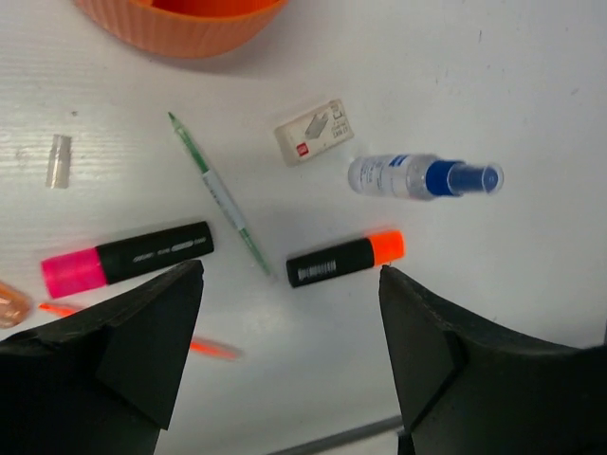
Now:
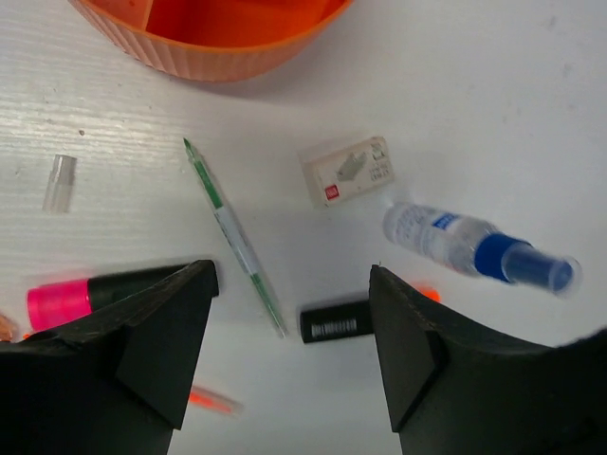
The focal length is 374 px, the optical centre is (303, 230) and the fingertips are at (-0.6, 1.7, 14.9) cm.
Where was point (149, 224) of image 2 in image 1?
[144, 192]
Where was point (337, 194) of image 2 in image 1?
[306, 151]
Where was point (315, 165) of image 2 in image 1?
[286, 127]
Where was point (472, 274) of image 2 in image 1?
[428, 198]
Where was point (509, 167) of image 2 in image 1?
[444, 120]
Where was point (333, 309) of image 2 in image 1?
[315, 254]
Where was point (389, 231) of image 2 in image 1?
[354, 182]
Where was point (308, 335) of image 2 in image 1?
[296, 279]
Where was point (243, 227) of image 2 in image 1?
[228, 188]
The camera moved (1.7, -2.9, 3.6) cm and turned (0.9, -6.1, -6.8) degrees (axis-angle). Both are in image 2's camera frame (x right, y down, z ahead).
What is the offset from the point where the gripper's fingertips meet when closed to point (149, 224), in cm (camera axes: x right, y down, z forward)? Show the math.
In image 1: (144, 192)
Lens distortion: small
Without the rotation = (144, 192) rotated by (-0.9, 6.1, 6.8) degrees = (194, 184)
Disparity in x = 194 − 149 = 45 px
Pixels from centre = 194 − 303 = -109 px
Depth = (focal length × move right − pixels from centre × move ahead) / disparity = (374 × 1.7 − (-109) × 3.6) / 45 = (635.8 − (-392.4)) / 45 = 1028.2 / 45 = 22.8 cm
Right of the camera = (x − centre x) × depth / focal length = (149 − 303) × 22.8 / 374 = -9.4 cm
Down from the camera = (y − centre y) × depth / focal length = (224 − 230) × 22.8 / 374 = -0.4 cm
From the fingertips = (right, down, depth) − fingertips = (-9.4, -0.4, 22.8) − (-0.6, 1.7, 14.9) = (-8.8, -2.1, 7.9) cm
Between the fingers? no
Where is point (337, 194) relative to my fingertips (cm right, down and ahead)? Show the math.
In image 1: (306, 151)
Lens distortion: small
Without the rotation = (306, 151) rotated by (-0.9, 6.1, 6.8) degrees = (355, 160)
Disparity in y = 160 − 194 = -34 px
Pixels from centre = 160 − 230 = -70 px
Depth = (focal length × move down − pixels from centre × move ahead) / disparity = (374 × (-2.9) − (-70) × 3.6) / (-34) = (-1084.6 − (-252)) / (-34) = -832.6 / (-34) = 24.5 cm
Right of the camera = (x − centre x) × depth / focal length = (337 − 303) × 24.5 / 374 = 2.2 cm
Down from the camera = (y − centre y) × depth / focal length = (194 − 230) × 24.5 / 374 = -2.4 cm
From the fingertips = (right, down, depth) − fingertips = (2.2, -2.4, 24.5) − (-0.6, 1.7, 14.9) = (2.8, -4.1, 9.6) cm
Between the fingers? no
